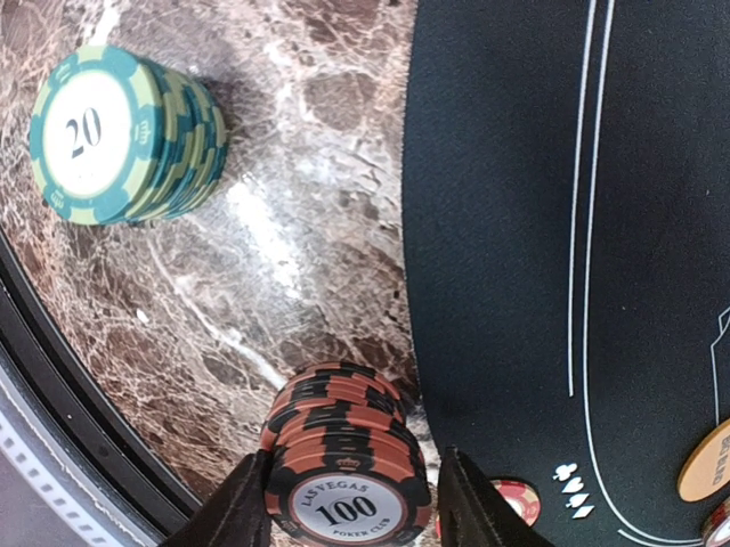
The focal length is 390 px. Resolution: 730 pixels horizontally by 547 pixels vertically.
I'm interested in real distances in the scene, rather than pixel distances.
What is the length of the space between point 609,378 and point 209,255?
0.415ft

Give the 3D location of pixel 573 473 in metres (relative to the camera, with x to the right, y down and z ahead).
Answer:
(0.080, 0.073, 0.114)

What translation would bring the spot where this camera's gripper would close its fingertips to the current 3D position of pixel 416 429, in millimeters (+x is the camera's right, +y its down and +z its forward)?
(19, -4, 21)

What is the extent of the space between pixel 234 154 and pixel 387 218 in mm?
43

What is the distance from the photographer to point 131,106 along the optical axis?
63 millimetres

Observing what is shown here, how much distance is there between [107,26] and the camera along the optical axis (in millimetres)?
85

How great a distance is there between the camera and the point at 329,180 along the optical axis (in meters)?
0.095

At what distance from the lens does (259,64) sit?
8.7cm

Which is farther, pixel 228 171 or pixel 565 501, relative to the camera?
pixel 565 501

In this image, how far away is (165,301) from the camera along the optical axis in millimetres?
109

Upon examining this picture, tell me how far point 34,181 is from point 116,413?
0.091m

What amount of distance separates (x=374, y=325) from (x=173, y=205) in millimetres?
61

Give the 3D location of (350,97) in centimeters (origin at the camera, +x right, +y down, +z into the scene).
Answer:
(-0.1, -4.3, 8.8)

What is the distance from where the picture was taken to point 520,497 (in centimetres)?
11.5

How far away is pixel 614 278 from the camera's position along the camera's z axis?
0.306 ft

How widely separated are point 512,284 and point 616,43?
2.86 inches

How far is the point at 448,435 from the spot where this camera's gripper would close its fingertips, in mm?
34

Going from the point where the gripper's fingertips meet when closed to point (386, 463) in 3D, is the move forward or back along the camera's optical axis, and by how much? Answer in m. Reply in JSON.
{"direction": "back", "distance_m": 0.017}

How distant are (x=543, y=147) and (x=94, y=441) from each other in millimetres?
196

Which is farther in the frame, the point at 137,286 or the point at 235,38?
the point at 137,286

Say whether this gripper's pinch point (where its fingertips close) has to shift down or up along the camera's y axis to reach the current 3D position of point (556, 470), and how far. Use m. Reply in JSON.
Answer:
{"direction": "down", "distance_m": 0.018}

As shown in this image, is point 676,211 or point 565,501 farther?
point 565,501

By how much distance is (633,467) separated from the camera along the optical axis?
0.112 metres

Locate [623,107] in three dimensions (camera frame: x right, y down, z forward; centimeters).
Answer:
(7.1, -4.4, 8.0)

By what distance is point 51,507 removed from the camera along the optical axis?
0.156 metres
